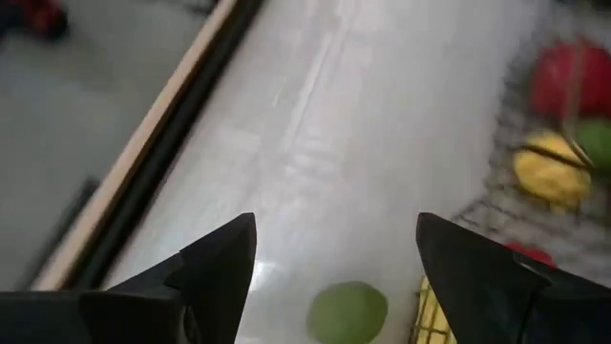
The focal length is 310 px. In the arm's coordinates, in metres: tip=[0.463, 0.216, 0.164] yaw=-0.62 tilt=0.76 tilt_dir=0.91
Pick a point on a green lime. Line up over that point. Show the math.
Green lime: at (348, 310)
Going straight down, the gripper lands at: (314, 275)
Offset right in the image: about 0.021 m
Offset up in the image: about -0.027 m
Image right, in the arm's axes = (cos(yaw), sin(yaw)) = (cos(-0.62), sin(-0.62)) = (0.814, -0.581)
Image up, in the arm's axes = (-sin(yaw), cos(yaw)) = (0.581, 0.814)
Move = offset right * image right + offset up * image up = 0.021 * (0.814, -0.581) + (-0.027) * (0.581, 0.814) = (0.001, -0.034) m
New position = tip + move = (0.463, 0.216) + (0.001, -0.034) = (0.464, 0.182) m
Length of the move = sqrt(0.001^2 + (-0.034)^2) = 0.034 m
Lined up before moving (within 0.02 m)? 0.034 >= 0.02, so no
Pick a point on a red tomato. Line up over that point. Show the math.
Red tomato: at (552, 76)
Going straight down, the gripper lands at: (314, 275)
Offset right in the image: about 0.216 m
Offset up in the image: about 0.169 m
Image right, in the arm's axes = (cos(yaw), sin(yaw)) = (cos(-0.62), sin(-0.62)) = (0.814, -0.581)
Image up, in the arm's axes = (-sin(yaw), cos(yaw)) = (0.581, 0.814)
Move = offset right * image right + offset up * image up = 0.216 * (0.814, -0.581) + 0.169 * (0.581, 0.814) = (0.274, 0.012) m
New position = tip + move = (0.463, 0.216) + (0.274, 0.012) = (0.737, 0.228) m
Length of the move = sqrt(0.274^2 + 0.012^2) = 0.274 m
Lined up before moving (within 0.02 m)? 0.274 >= 0.02, so no
